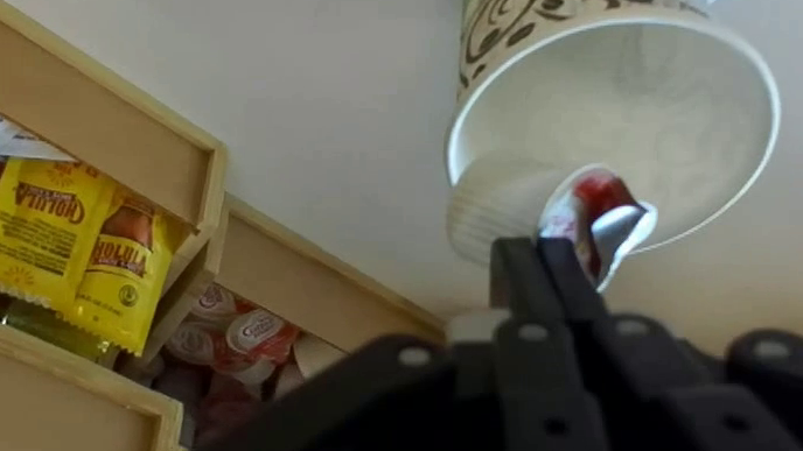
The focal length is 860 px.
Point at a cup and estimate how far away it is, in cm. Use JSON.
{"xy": [614, 83], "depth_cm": 29.9}
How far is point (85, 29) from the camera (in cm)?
34.5
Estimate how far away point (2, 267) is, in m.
0.305
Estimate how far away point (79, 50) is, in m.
0.353
